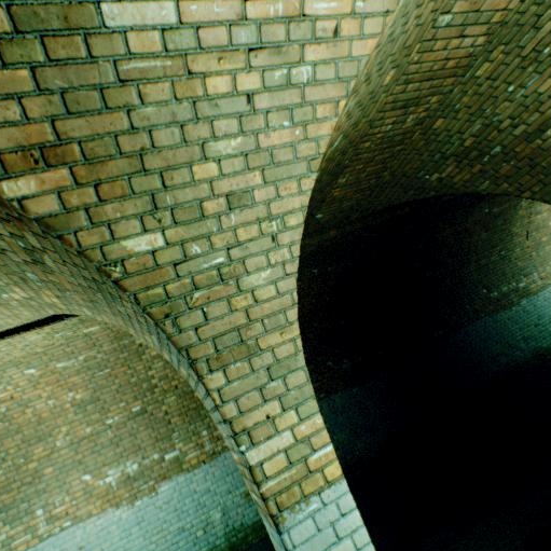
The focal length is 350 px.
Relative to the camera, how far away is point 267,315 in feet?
6.79

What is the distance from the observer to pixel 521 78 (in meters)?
3.59

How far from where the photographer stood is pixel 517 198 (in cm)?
920

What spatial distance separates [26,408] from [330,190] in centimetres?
557

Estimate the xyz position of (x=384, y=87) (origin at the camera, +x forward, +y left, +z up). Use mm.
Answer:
(3051, -904, 1556)

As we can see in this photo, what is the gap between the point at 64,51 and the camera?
55.8 inches

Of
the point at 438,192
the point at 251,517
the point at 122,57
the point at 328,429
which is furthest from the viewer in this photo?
the point at 328,429

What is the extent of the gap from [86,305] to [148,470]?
453cm

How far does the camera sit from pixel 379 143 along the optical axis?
154 inches

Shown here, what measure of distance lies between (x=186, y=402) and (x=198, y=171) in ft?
17.9

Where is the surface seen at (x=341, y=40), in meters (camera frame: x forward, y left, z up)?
(1.97, -0.35, 1.25)

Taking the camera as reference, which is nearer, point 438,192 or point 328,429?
point 438,192

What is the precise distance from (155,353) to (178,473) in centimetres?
223

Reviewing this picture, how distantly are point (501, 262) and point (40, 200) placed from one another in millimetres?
11025

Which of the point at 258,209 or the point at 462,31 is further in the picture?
the point at 462,31

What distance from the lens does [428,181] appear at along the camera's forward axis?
492cm

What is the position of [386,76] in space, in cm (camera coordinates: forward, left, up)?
(290, -88, 157)

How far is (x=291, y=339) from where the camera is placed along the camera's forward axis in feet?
6.88

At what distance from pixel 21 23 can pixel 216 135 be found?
837 mm

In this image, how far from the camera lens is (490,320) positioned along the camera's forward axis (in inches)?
358

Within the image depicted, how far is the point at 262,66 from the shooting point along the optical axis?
5.97 ft

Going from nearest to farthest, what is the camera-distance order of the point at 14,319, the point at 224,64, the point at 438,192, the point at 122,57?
1. the point at 122,57
2. the point at 224,64
3. the point at 14,319
4. the point at 438,192

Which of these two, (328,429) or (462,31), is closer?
(462,31)
